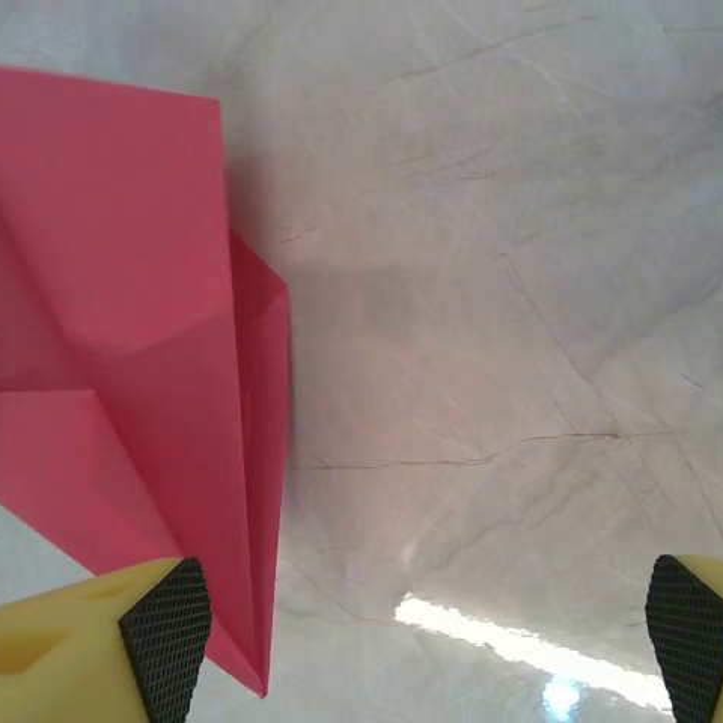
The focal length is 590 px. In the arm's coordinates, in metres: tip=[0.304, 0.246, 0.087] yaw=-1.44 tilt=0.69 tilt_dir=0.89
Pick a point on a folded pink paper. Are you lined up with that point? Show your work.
Folded pink paper: pixel (109, 302)
Where the gripper would land, going straight down: (568, 496)
Error right in the picture ≈ -0.105 m
Error up in the picture ≈ 0.054 m
Picture right, in the arm's axes = (cos(yaw), sin(yaw)) = (cos(-1.44), sin(-1.44)) = (0.130, -0.991)
Picture up, in the arm's axes = (-sin(yaw), cos(yaw)) = (0.991, 0.130)
Move = error right × picture right + error up × picture up = -0.105 × (0.130, -0.991) + 0.054 × (0.991, 0.130) = (0.040, 0.111) m
Target = tip + move = (0.304, 0.246) + (0.040, 0.111) = (0.344, 0.357) m
Length of the move = √(0.040² + 0.111²) = 0.118 m
Lined up (within 0.02 m)? 0.118 ≥ 0.02, so no
